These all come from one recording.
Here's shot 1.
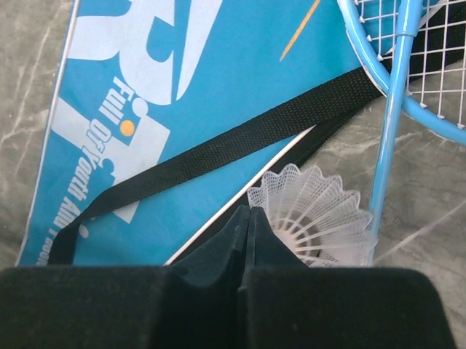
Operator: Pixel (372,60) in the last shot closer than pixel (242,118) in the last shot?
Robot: yes
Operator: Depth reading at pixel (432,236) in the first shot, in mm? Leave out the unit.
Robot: 169
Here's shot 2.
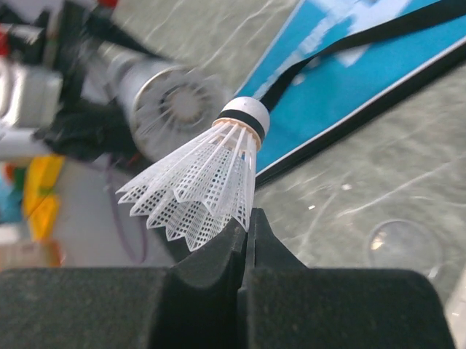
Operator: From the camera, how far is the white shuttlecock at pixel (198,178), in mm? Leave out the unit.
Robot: 147
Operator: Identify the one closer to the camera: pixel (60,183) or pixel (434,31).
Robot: pixel (434,31)
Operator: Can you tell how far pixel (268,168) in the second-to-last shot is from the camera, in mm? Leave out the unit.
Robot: 193
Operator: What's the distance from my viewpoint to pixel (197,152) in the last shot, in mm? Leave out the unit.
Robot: 156
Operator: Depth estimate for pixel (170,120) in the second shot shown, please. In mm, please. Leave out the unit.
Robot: 208
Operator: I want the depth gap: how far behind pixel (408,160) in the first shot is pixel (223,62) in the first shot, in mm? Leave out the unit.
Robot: 25
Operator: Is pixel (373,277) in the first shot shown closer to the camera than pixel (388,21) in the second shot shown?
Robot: yes
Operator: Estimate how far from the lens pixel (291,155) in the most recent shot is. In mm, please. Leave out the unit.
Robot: 346
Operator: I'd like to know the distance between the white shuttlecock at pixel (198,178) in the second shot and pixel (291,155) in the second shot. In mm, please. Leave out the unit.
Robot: 216
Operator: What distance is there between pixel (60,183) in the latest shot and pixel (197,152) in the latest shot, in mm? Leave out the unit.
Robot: 709
